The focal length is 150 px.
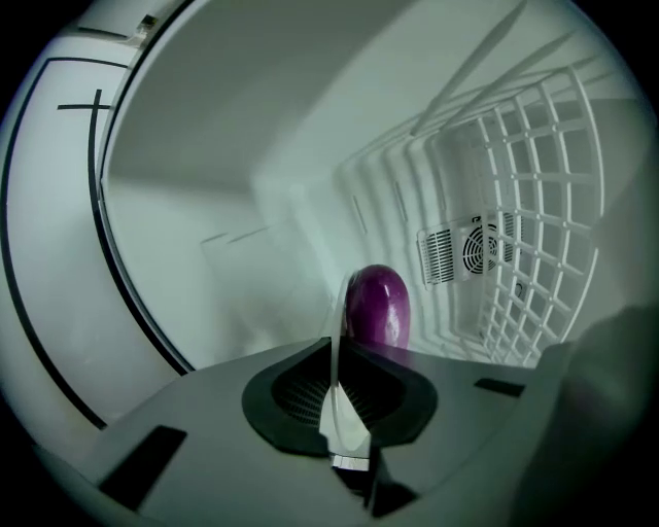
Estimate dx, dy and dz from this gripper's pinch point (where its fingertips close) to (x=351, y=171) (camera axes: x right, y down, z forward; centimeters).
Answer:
(1.8, -17.7, 8.6)

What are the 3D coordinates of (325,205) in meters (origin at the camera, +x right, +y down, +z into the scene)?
(-0.010, -0.083, 0.222)

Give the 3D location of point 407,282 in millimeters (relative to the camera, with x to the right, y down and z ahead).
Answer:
(124, 35, 244)

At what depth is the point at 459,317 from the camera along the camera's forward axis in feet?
0.80

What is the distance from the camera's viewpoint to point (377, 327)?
0.353 ft

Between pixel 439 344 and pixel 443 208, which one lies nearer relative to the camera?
pixel 443 208

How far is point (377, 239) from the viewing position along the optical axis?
22.8cm

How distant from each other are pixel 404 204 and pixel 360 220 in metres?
0.07

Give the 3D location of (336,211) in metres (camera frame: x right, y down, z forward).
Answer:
(0.006, -0.074, 0.224)

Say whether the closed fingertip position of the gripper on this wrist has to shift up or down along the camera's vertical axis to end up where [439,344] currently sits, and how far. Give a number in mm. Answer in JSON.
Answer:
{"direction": "down", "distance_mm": 112}

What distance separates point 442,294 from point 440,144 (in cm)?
23.5

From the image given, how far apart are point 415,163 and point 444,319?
0.916 feet

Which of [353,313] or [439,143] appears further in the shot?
[439,143]

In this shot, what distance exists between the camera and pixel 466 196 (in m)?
0.17

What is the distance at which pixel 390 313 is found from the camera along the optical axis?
10.8 cm

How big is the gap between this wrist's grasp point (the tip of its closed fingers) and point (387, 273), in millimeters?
56

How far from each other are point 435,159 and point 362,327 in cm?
22.8

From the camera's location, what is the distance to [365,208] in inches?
8.45

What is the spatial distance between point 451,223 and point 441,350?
23.6 cm

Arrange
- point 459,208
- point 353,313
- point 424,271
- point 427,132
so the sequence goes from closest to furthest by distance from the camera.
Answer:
point 353,313, point 427,132, point 459,208, point 424,271

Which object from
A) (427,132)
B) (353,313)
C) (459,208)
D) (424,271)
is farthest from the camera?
(424,271)

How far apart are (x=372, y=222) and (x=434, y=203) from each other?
94 millimetres

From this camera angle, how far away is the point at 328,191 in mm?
214

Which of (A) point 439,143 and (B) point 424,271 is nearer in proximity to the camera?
(A) point 439,143

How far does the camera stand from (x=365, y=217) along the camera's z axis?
8.65 inches

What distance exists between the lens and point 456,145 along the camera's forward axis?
0.14 meters
